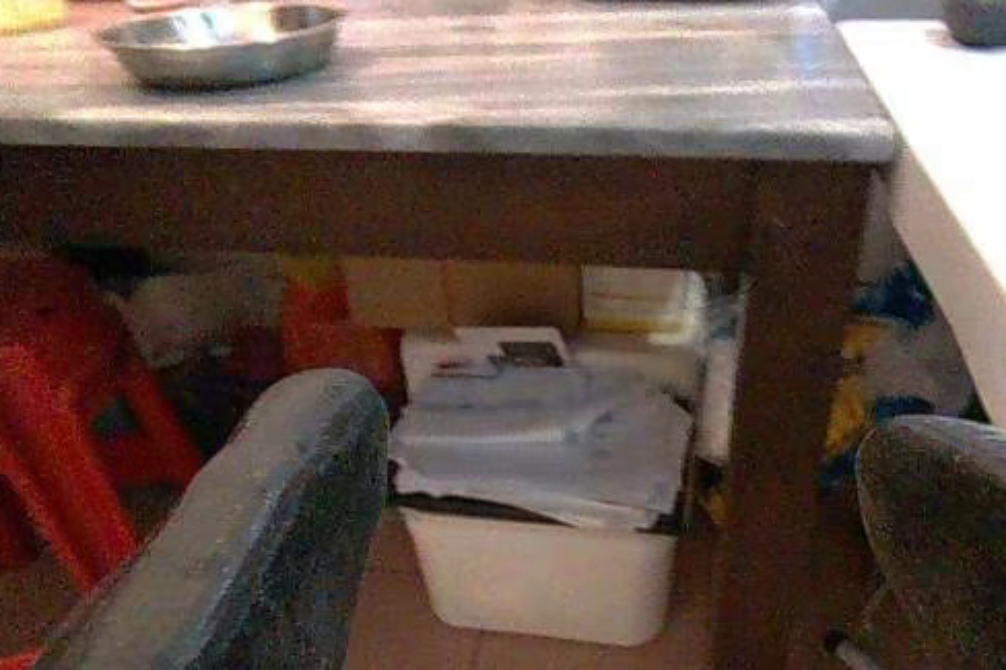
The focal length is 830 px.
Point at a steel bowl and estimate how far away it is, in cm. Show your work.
Pixel: (229, 54)
Edges: (118, 57), (335, 34)
Size in pixels = sqrt((335 - 118)^2 + (57 - 34)^2) = 218 px
Real size: about 12.7 cm
Distance from the camera = focal length * real size / size in pixels = 830 * 12.7 / 218 = 48.4 cm
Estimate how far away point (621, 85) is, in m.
0.482
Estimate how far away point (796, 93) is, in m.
0.459
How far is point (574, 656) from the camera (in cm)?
98.4
